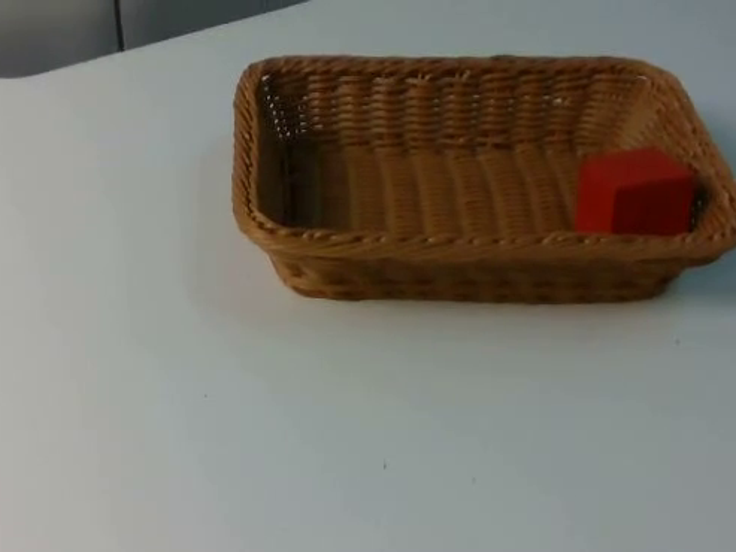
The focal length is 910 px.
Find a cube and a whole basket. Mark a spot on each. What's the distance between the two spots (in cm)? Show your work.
Cube: at (635, 193), depth ≈ 53.9 cm
Whole basket: at (468, 243), depth ≈ 51.5 cm
Difference across the image ≈ 10.7 cm
Depth difference = 53.9 − 51.5 = 2.4 cm
Total distance = √(difference across the image² + depth difference²) = √(10.7² + 2.4²) = 11.0 cm
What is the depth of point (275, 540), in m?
0.45
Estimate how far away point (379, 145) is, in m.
0.66
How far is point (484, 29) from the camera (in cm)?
80.5
